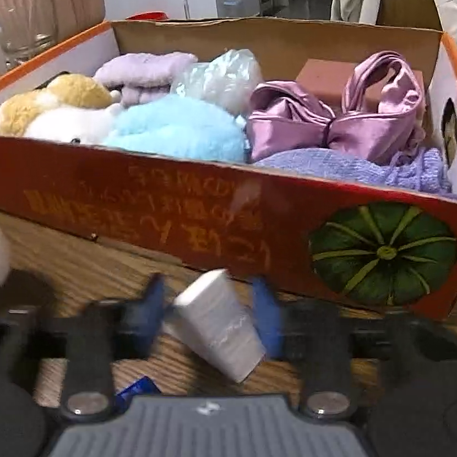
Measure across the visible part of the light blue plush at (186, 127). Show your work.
Physical span ≈ 8.1 cm
Endpoints: (118, 117), (244, 136)
Apparent span = sqrt((244 - 118)^2 + (136 - 117)^2) = 127 px
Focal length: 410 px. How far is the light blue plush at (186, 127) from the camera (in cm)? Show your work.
Depth = focal length * physical span / apparent span = 410 * 8.1 / 127 = 26.1 cm
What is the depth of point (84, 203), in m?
0.207
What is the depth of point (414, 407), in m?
0.049
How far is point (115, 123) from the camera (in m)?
0.255
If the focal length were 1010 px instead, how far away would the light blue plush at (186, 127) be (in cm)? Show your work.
Depth = focal length * physical span / apparent span = 1010 * 8.1 / 127 = 64.4 cm
